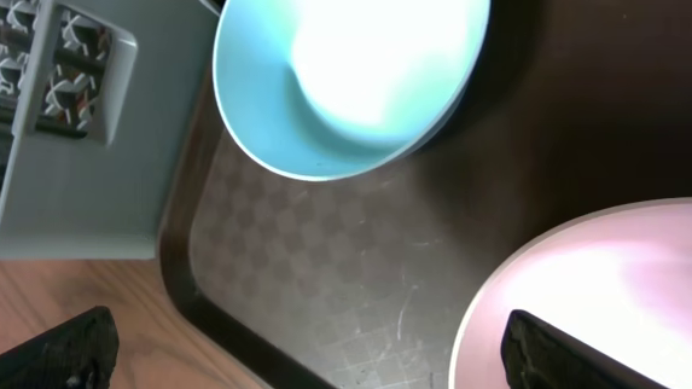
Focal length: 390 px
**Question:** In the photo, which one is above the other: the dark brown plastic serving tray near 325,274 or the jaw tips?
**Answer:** the dark brown plastic serving tray near 325,274

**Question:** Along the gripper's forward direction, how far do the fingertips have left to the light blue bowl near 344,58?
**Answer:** 5.5in

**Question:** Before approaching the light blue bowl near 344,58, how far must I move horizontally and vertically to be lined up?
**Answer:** right by 0.8in / up by 2.1in

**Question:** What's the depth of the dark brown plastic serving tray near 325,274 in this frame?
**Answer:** 7.9in

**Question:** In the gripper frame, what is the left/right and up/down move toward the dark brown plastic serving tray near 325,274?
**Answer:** right by 0.4in / down by 1.8in

